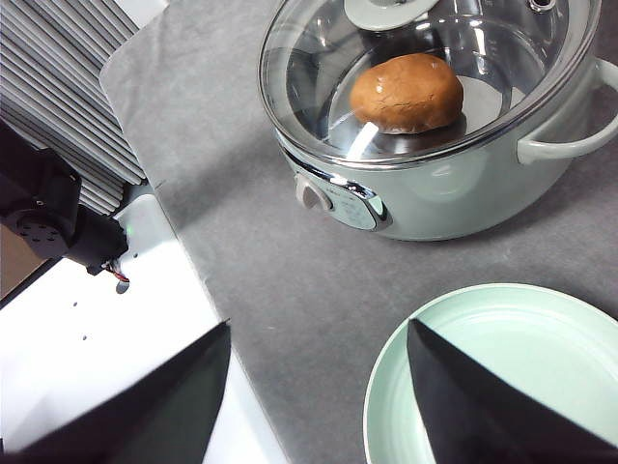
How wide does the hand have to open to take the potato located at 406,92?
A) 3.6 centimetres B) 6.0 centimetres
B)
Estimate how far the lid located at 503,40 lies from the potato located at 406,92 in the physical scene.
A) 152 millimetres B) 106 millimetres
B)
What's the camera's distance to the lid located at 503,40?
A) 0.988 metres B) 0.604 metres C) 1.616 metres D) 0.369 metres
D)
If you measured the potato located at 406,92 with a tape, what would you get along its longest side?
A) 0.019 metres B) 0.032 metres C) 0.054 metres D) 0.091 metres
D)
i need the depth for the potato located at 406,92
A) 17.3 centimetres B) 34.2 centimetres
B)
